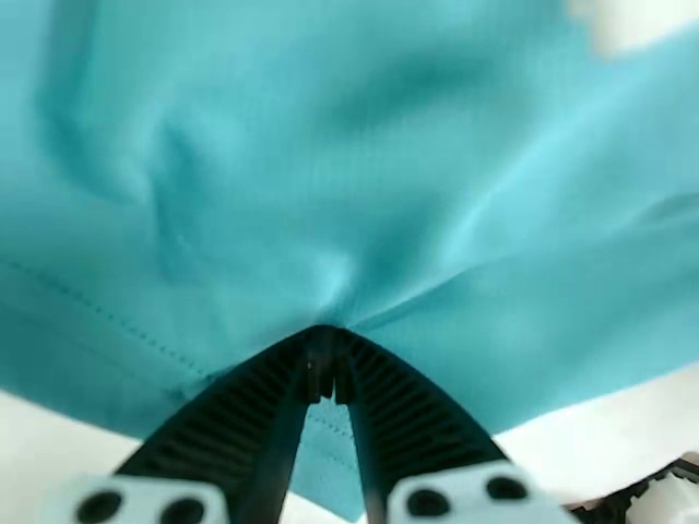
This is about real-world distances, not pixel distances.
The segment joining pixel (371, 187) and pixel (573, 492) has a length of 6in.
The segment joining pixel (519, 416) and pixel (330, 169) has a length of 4in.
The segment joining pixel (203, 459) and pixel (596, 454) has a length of 6in.
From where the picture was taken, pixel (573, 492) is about 8in away.
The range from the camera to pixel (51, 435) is 5in.
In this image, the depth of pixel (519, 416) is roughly 6in.
